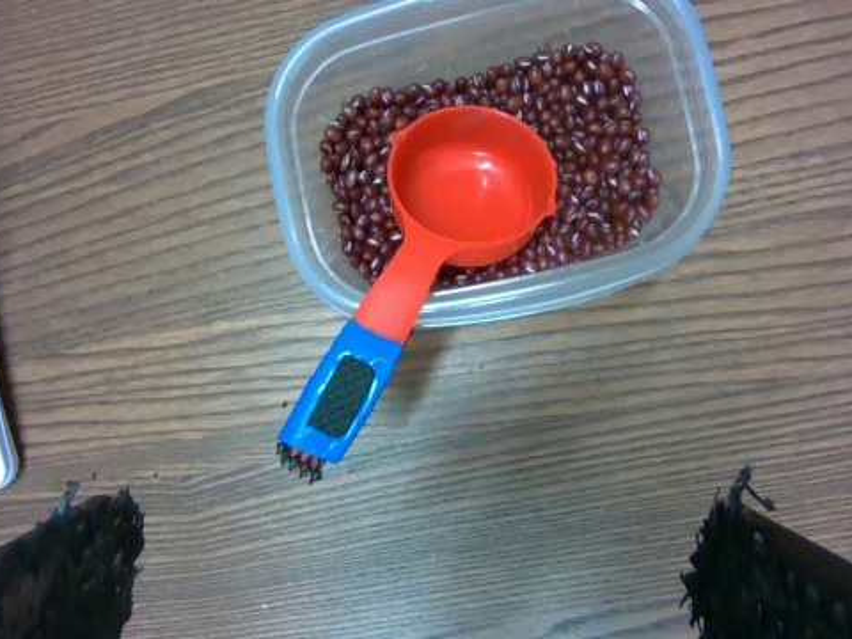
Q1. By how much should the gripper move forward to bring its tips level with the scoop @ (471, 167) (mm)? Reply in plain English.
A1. Along where the gripper points, the separation between its tips and the scoop @ (471, 167) is 173 mm.

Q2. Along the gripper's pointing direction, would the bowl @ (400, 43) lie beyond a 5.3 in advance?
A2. yes

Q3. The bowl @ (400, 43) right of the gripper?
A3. no

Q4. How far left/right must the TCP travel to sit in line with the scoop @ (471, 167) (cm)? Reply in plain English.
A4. The lateral shift required before the jaws line up with the scoop @ (471, 167) is 1.8 cm to the right.

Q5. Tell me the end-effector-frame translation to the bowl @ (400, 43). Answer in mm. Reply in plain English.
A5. The fingertips will meet the bowl @ (400, 43) after a gripper-frame move of 10 mm to the left, 75 mm up and 171 mm forward.

